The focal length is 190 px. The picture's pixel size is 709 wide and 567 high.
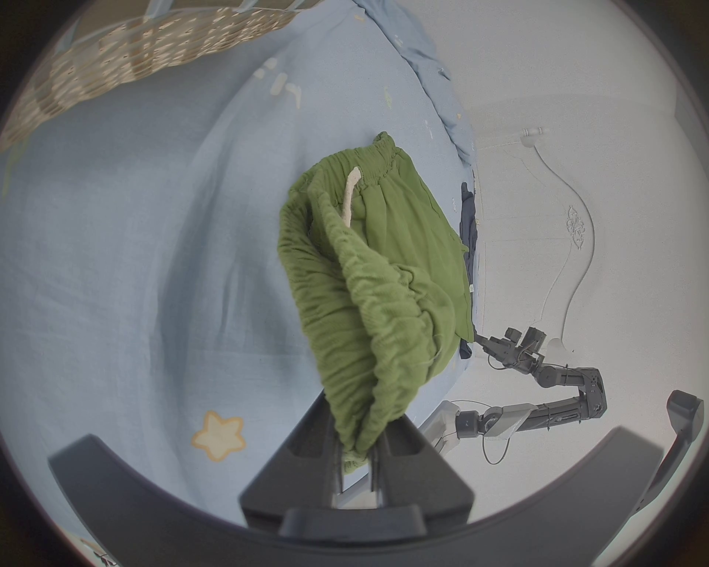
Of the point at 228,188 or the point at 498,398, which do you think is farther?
the point at 498,398

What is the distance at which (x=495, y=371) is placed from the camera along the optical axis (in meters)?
0.72

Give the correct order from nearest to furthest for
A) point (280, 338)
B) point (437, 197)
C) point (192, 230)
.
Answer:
point (192, 230), point (280, 338), point (437, 197)

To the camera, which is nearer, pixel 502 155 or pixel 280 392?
pixel 280 392

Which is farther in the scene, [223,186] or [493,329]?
[493,329]

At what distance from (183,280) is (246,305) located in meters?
0.04

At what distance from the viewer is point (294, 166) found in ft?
0.39

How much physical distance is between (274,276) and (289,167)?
76 mm

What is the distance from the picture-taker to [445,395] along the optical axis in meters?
0.49

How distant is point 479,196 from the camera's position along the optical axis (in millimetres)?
949

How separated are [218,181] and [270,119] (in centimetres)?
6.2

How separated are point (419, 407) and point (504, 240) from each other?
3.155 feet

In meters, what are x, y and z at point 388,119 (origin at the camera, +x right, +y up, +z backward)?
(0.048, 0.238, -0.222)

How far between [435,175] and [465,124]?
20.19 inches

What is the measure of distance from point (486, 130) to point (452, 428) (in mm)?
1704

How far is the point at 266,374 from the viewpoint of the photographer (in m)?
0.11

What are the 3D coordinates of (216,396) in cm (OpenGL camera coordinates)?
(-7.8, -6.3, -8.3)

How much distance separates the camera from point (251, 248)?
102 mm

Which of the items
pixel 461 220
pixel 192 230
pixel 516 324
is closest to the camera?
pixel 192 230

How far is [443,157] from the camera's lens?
45.2 cm

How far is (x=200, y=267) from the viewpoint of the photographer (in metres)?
0.08

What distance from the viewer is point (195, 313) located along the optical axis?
0.258ft

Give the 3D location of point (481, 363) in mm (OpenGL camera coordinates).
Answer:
(628, -395, -801)
